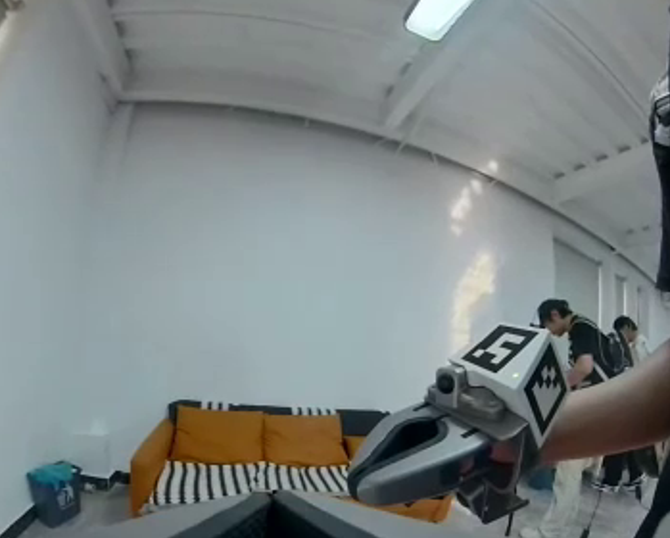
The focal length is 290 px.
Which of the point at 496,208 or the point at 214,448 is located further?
the point at 496,208

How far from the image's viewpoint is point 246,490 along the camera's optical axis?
3.393ft

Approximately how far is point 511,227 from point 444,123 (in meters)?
1.142

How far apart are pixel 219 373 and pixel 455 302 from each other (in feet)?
6.232

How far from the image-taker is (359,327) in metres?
2.039

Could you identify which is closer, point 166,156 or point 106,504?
point 106,504

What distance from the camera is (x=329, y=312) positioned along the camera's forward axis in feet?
6.525

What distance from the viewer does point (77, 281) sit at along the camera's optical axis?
1423mm

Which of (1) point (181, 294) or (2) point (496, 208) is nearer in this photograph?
(1) point (181, 294)

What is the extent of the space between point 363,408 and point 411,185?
1785 mm

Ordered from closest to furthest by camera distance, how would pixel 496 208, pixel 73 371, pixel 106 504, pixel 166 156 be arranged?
pixel 106 504 < pixel 73 371 < pixel 166 156 < pixel 496 208

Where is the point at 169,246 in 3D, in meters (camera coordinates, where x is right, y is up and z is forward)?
(-1.060, 0.185, 1.731)

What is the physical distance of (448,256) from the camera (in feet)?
7.967

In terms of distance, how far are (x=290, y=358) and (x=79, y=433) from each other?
59.66 inches

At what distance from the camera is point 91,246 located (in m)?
1.546

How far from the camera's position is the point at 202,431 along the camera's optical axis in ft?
4.467

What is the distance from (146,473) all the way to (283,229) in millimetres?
1674

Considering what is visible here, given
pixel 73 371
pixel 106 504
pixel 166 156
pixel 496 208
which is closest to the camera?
pixel 106 504

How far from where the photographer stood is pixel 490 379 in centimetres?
20.9

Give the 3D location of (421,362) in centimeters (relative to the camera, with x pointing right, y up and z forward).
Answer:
(67.7, -68.2, 214.9)

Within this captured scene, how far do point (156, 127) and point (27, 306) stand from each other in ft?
5.111

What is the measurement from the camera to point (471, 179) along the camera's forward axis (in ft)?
8.912

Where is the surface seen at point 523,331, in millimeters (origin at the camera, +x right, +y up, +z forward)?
(163, -46, 235)
